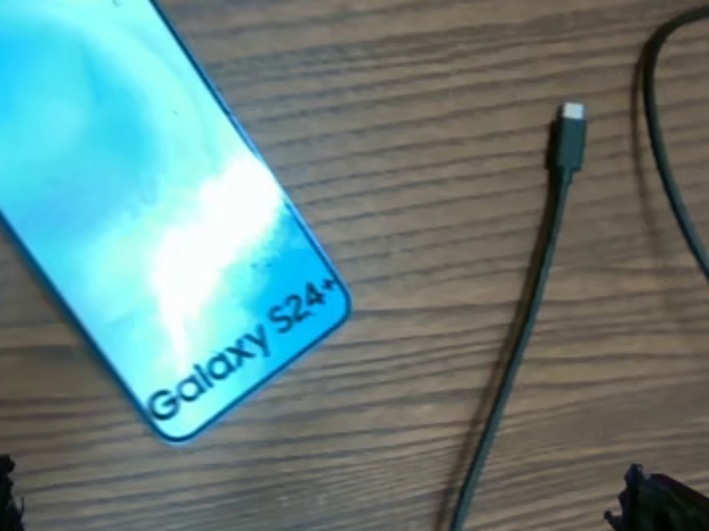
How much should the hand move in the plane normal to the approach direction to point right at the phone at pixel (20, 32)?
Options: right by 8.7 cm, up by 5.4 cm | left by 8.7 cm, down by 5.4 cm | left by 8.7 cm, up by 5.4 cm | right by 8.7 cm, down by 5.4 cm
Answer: left by 8.7 cm, up by 5.4 cm
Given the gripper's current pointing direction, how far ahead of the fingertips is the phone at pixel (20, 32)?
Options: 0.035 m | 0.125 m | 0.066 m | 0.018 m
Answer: 0.125 m
